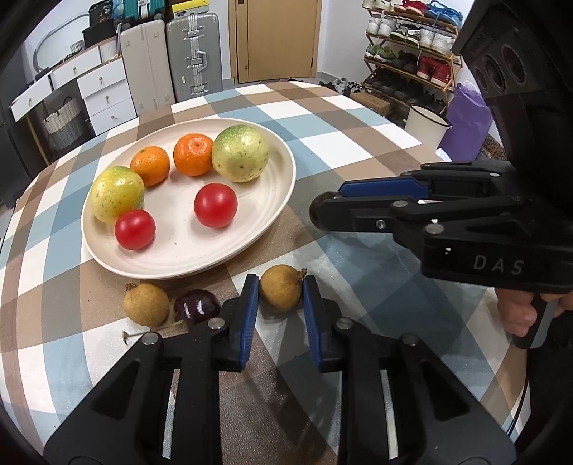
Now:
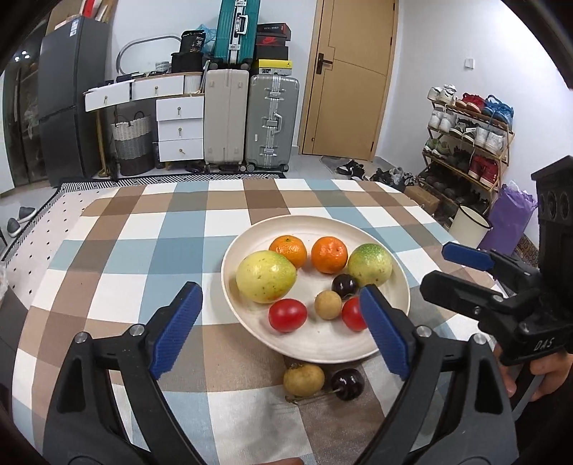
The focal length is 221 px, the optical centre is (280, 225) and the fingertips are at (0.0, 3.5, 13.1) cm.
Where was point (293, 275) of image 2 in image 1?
[132, 183]
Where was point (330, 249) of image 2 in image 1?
[188, 146]
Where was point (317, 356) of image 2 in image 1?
[167, 270]
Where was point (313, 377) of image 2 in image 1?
[140, 298]
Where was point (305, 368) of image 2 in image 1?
[135, 289]
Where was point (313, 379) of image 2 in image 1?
[140, 300]
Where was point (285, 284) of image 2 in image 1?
[122, 195]
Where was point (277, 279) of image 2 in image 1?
[111, 191]
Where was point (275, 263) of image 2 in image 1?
[115, 176]
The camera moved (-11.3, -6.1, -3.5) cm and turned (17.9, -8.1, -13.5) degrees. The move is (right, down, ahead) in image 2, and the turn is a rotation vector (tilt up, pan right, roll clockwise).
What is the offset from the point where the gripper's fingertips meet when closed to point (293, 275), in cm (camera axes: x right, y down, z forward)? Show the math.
Match in image 1: (132, 183)
Lens distortion: too large to triangulate
Depth ≈ 22.4 cm
Right of the camera = (x − centre x) × depth / focal length = (293 − 280) × 22.4 / 221 = 1.3 cm
Down from the camera = (y − centre y) × depth / focal length = (275 − 225) × 22.4 / 221 = 5.1 cm
Offset = (right, down, depth) − fingertips = (1.3, 5.1, 22.4) − (0.0, 3.5, 13.1) = (1.3, 1.6, 9.3) cm
Is that point where the fingertips would close? no
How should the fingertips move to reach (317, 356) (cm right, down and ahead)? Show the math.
Match in image 1: (167, 270)
Lens distortion: too large to triangulate
Depth ≈ 17.8 cm
Right of the camera ≈ 3.4 cm
Down from the camera ≈ 12.3 cm
Offset = (right, down, depth) − fingertips = (3.4, 12.3, 17.8) − (0.0, 3.5, 13.1) = (3.4, 8.8, 4.7) cm
Is that point where the fingertips would close? no
